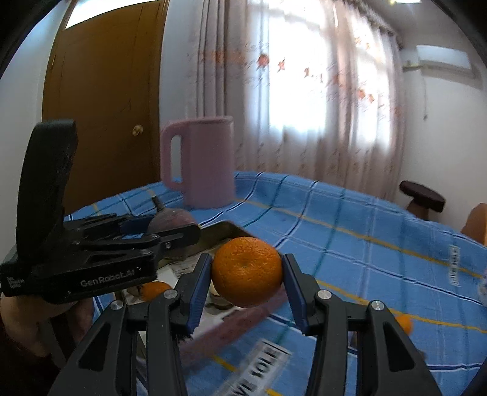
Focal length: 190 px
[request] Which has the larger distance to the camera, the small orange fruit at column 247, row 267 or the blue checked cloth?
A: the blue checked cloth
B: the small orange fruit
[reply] A
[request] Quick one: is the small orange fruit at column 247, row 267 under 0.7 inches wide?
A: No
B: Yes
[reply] A
